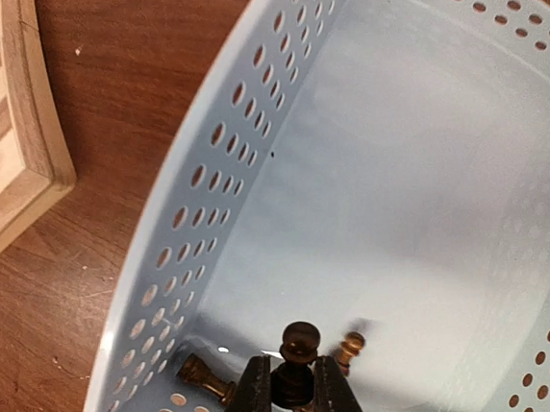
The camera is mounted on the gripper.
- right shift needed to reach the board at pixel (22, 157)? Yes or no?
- No
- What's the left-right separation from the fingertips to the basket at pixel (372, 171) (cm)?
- Right: 4.2 cm
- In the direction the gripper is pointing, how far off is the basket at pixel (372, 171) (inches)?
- 3.7 in
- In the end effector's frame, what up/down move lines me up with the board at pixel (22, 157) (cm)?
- Up: 4.6 cm
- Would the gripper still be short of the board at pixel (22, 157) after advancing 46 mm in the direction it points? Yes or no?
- Yes
